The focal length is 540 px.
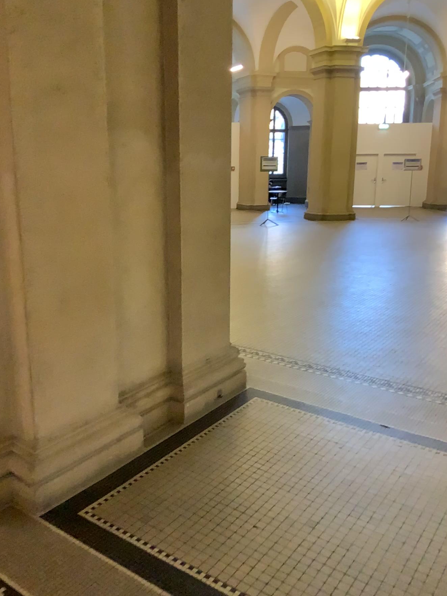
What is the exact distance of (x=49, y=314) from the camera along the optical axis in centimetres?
249

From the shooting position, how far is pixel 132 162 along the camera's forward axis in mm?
2882

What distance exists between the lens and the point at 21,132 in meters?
2.22

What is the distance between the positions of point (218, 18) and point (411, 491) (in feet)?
9.32

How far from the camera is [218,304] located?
12.1 feet

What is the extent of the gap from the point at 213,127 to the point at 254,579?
248 centimetres

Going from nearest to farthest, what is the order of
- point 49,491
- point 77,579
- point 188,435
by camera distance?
point 77,579 < point 49,491 < point 188,435

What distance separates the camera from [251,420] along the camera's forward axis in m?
3.40

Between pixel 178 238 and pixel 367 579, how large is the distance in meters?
1.98

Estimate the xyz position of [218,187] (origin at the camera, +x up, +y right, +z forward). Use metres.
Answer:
(0.71, -0.03, 3.44)

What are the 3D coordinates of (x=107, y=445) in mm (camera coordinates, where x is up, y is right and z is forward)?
(-774, -608, 2834)

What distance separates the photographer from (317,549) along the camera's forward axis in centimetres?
227

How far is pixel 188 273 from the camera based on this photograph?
332 centimetres

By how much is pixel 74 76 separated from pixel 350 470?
93.1 inches

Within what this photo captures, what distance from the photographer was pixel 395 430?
3.26m

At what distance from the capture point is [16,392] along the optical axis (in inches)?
98.7

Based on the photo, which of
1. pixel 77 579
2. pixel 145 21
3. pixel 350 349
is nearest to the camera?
pixel 77 579

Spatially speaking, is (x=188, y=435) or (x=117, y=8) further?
(x=188, y=435)

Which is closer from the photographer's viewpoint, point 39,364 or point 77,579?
point 77,579

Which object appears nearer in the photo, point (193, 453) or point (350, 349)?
point (193, 453)

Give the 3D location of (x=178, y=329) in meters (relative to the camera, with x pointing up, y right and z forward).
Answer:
(-0.19, -0.28, 3.32)

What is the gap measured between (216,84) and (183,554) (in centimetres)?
259

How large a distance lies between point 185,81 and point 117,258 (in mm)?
1102
